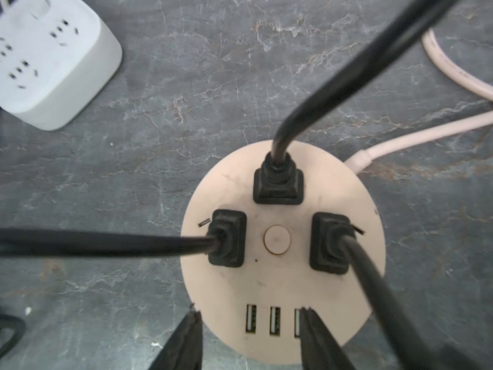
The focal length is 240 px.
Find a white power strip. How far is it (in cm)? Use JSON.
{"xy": [44, 54], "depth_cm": 18.2}
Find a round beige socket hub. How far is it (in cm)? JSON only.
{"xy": [272, 283], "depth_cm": 12.3}
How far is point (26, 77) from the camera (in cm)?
17.9
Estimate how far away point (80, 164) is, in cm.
19.0
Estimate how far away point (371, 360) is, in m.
0.134
